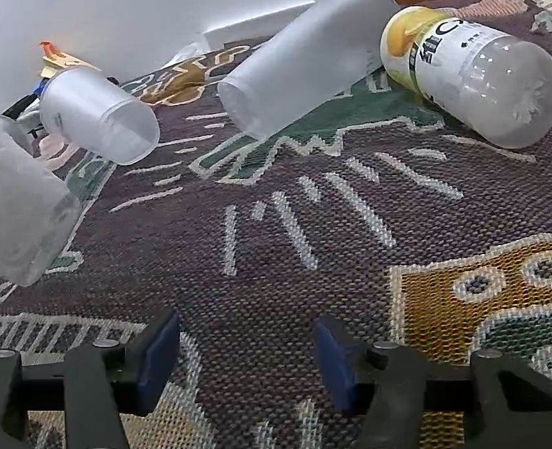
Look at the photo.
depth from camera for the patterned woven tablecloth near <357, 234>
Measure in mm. about 235mm
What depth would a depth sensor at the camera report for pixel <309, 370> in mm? about 179mm
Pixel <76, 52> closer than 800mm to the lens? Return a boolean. false
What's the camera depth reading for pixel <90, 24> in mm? about 1823mm
